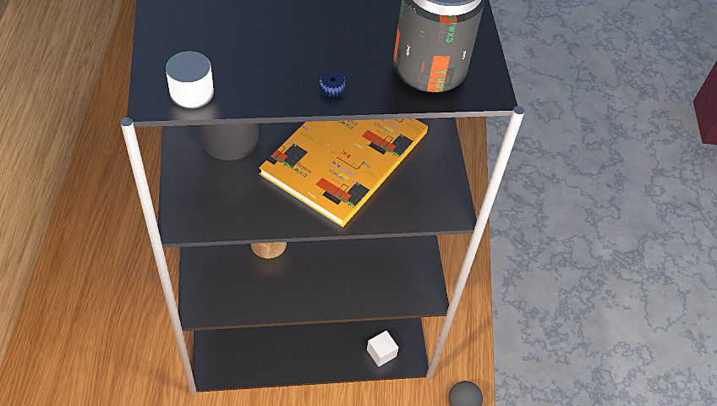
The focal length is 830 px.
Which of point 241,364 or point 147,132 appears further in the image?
point 147,132

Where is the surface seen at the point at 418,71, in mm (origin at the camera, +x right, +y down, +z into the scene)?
(62, -134, 849)

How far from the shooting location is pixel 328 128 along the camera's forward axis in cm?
111.8

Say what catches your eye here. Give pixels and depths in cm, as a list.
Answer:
- cylinder [189,79]: 81.3 cm
- cube [382,348]: 140.9 cm
- gear [332,84]: 85.6 cm
- ball [465,394]: 136.1 cm

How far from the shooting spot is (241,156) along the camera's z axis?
109.4 cm

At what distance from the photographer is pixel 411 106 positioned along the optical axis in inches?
33.98

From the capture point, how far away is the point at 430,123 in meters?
1.153

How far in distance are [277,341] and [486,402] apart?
0.371 m

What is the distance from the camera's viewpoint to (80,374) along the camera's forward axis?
1395mm

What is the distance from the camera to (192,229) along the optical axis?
1028mm

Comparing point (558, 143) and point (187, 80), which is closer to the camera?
point (187, 80)

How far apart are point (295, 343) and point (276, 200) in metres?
0.456

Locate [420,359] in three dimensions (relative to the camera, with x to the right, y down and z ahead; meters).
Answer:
(0.108, 0.270, 1.444)

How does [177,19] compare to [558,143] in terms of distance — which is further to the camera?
[558,143]

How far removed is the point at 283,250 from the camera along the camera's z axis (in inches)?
50.52

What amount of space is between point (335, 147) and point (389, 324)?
1.586 feet

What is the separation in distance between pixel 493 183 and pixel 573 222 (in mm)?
1493

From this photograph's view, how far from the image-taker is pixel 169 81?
821mm
